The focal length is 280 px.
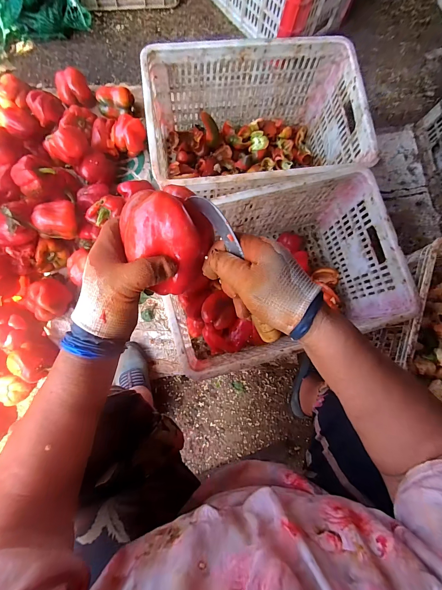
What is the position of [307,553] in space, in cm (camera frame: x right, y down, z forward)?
(6.4, 19.0, 21.0)

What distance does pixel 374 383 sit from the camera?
26.9 centimetres

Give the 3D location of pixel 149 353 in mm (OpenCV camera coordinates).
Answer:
(-205, 166, 814)

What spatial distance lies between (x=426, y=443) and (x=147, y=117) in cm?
72.1

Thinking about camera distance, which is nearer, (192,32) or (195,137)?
(195,137)

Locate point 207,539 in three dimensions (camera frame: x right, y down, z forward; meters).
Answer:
(-0.012, 0.214, 0.249)

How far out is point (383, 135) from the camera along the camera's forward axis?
1.011 metres

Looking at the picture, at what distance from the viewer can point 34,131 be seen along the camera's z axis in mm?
842

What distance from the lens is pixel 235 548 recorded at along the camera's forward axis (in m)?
0.242

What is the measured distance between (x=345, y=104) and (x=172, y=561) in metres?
0.936

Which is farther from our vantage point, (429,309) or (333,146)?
(333,146)

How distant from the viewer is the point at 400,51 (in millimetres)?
1026

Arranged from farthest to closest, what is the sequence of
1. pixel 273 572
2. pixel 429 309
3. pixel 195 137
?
pixel 195 137, pixel 429 309, pixel 273 572

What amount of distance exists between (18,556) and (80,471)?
0.082 meters

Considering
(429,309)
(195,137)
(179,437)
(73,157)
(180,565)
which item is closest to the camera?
(180,565)

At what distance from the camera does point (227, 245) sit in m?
0.285

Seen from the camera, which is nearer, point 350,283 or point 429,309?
point 429,309

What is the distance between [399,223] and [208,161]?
65.9cm

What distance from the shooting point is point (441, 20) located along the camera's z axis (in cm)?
106.7

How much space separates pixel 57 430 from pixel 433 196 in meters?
1.193

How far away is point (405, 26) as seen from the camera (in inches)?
41.75

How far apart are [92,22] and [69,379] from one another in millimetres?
1254

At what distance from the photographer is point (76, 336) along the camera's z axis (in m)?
0.275
